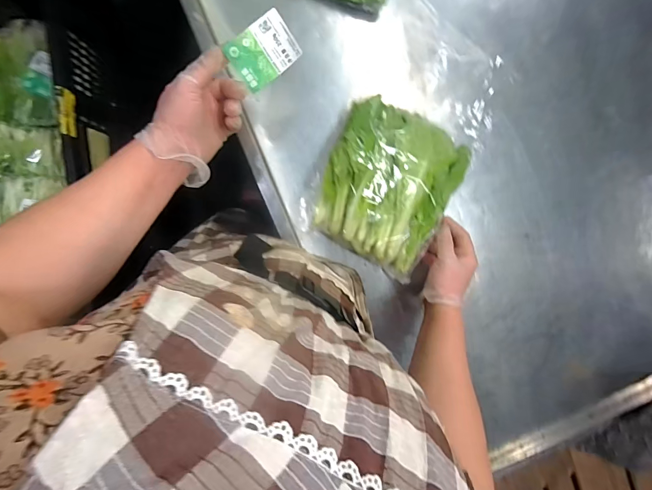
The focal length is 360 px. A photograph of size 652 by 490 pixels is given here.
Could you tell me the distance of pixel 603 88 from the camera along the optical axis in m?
0.604

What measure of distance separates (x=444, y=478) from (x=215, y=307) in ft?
0.576

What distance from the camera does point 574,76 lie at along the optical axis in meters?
0.597

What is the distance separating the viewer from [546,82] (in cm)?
59.6

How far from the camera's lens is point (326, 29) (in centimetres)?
55.2

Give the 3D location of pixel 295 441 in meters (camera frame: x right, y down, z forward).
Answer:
(-0.016, 0.101, 0.184)

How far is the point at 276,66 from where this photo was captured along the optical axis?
0.440 metres

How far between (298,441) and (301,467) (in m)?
0.012

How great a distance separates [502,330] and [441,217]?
0.249 m

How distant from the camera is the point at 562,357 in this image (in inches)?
25.59

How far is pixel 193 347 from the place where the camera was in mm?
190

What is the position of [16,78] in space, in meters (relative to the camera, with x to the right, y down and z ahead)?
(-0.597, -0.320, 0.691)

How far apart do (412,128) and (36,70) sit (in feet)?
2.372

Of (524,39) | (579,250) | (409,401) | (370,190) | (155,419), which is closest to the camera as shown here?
(155,419)

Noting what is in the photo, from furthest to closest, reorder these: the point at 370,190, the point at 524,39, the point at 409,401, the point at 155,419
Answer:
the point at 524,39
the point at 370,190
the point at 409,401
the point at 155,419

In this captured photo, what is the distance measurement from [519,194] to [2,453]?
67.1cm

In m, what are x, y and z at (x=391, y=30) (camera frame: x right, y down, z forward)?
(0.101, -0.328, 0.551)

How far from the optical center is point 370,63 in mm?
558

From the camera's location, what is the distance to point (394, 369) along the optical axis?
0.298 metres

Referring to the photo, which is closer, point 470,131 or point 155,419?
point 155,419

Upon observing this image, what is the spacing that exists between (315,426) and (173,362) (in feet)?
0.279

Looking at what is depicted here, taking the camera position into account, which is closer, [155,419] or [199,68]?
[155,419]
